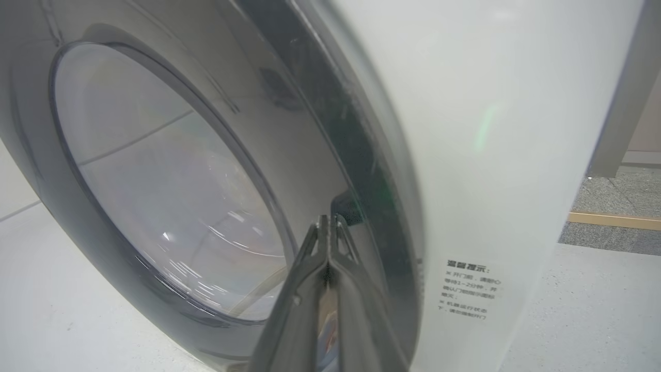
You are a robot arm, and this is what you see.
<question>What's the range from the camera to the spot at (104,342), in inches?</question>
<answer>Roughly 27.3 in.</answer>
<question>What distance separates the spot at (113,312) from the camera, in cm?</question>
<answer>Roughly 79.1 cm.</answer>
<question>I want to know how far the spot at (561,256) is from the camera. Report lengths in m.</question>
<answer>Roughly 0.708 m.</answer>
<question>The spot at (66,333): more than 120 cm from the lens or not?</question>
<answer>No.</answer>
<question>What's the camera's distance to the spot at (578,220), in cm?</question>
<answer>Roughly 69.3 cm.</answer>
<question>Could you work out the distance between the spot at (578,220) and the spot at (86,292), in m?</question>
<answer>Roughly 1.640 m.</answer>
